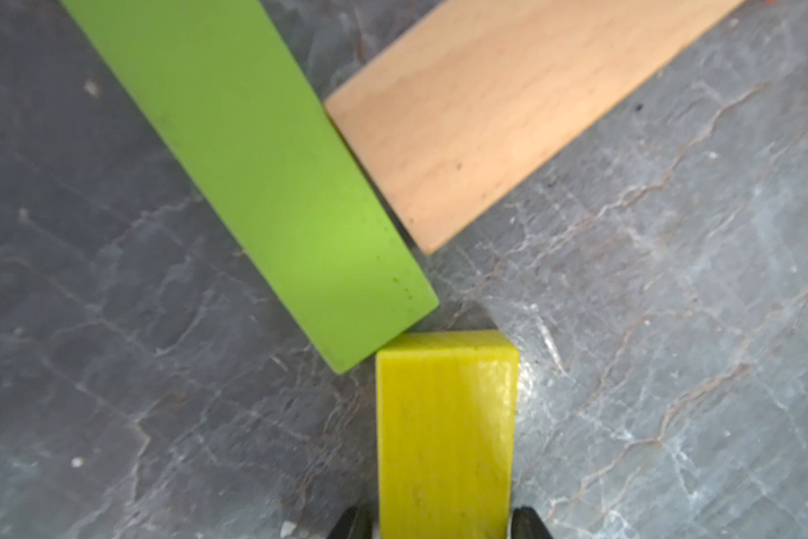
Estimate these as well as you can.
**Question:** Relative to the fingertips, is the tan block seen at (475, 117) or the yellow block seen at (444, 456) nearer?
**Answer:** The yellow block

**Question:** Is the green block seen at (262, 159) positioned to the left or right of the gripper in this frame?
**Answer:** Left

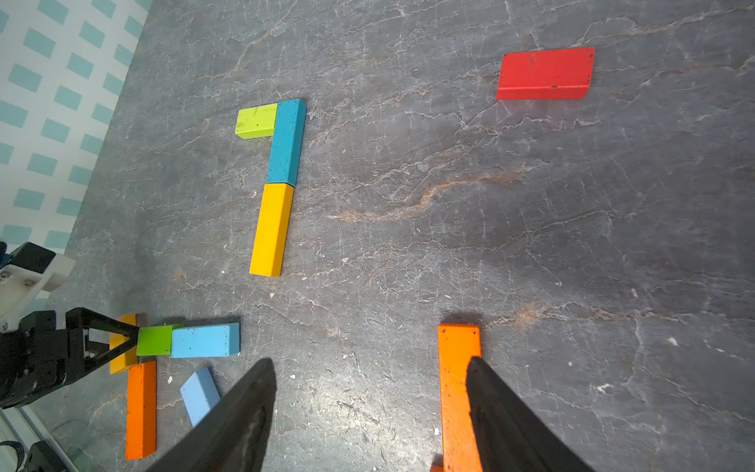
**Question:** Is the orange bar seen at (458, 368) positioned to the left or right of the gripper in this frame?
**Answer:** Right

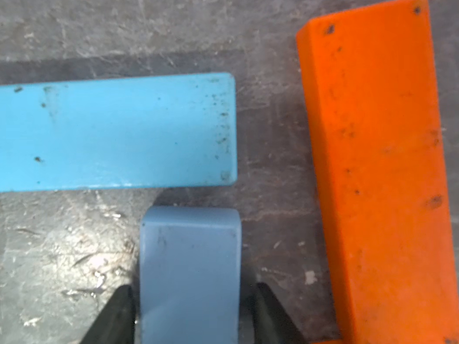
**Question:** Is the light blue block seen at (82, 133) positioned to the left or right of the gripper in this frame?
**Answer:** Left

